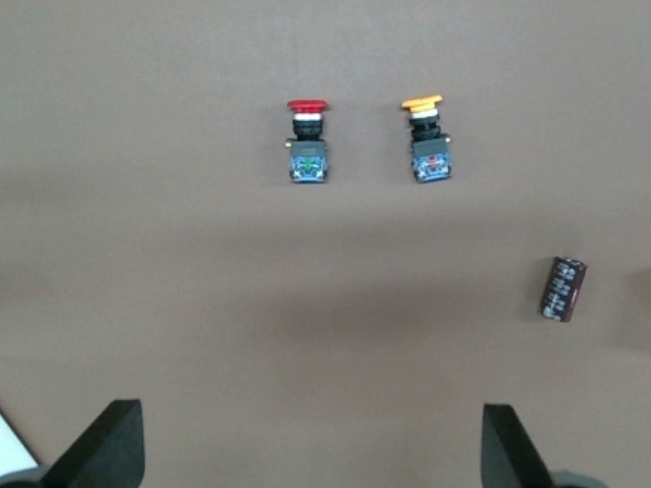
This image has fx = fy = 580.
need distance point x=142, y=2 to point x=645, y=57
(Unit: centimeters) Return JSON.
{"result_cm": 49.3}
What's the spatial distance between point x=574, y=435 and point x=514, y=136 in centimeters? Return JSON.
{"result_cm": 33.3}
Taking 100 centimetres as the threshold, is point x=514, y=136 beyond it from the camera? Return JSON.
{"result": false}
Is point x=645, y=57 or is point x=574, y=435 the farther one from the camera? Return JSON.
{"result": "point x=574, y=435"}
distance from camera to point x=142, y=2 in centimeters? Return JSON.
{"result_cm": 55.0}
Estimate the camera's range to point x=641, y=175. (Unit: centimeters) Return JSON.
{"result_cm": 56.2}
So how far away from us is point x=167, y=105 in this picture in centimeters? Return JSON.
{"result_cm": 57.1}
